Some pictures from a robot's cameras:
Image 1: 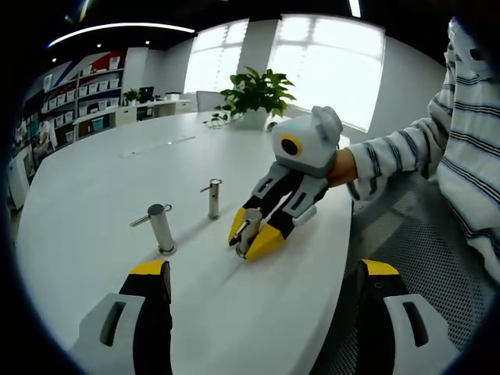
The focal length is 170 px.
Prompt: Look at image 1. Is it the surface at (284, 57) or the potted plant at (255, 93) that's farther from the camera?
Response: The surface at (284, 57)

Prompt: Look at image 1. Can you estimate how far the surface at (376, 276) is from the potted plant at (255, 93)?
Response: About 91 cm

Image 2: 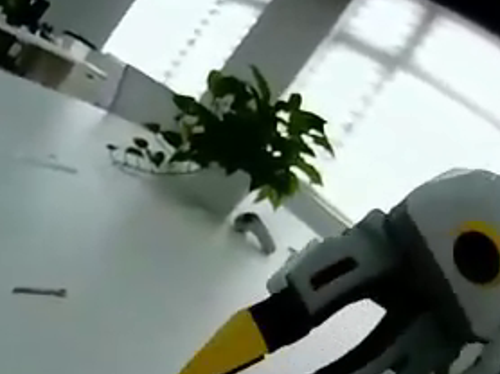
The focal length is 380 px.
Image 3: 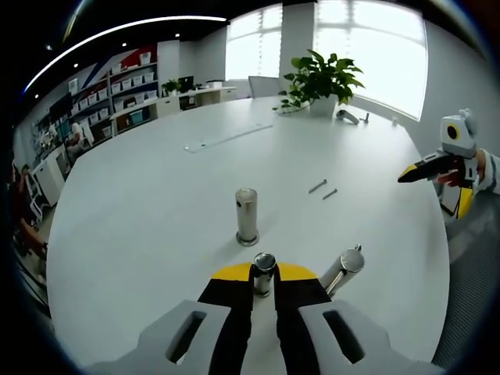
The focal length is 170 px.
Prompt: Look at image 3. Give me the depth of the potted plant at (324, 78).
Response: About 62 cm

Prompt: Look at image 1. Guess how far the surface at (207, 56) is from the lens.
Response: About 269 cm

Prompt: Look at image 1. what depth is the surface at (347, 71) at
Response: About 167 cm

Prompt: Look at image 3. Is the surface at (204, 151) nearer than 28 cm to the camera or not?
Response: No

